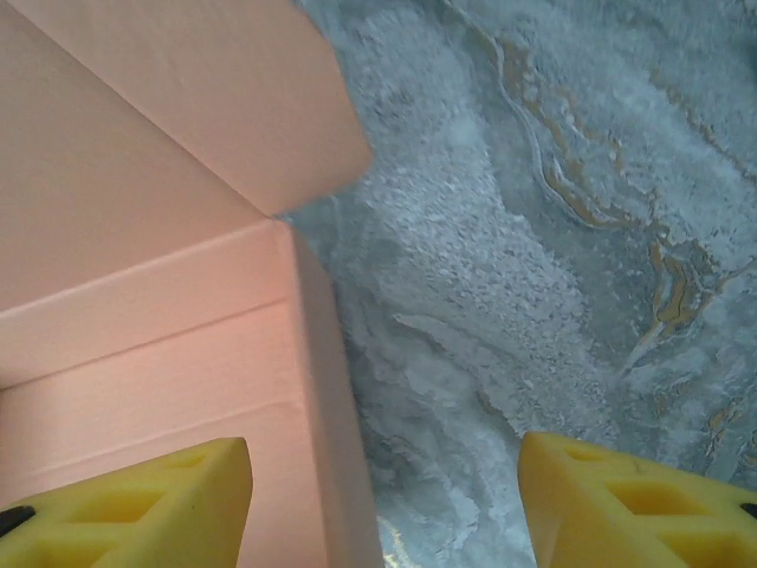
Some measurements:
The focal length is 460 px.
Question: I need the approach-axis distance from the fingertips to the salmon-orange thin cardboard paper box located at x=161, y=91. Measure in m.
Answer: 0.011

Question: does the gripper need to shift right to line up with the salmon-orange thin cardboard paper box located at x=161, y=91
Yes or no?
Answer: no

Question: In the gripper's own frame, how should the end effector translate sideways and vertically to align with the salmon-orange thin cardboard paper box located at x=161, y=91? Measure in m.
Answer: left by 0.036; up by 0.068

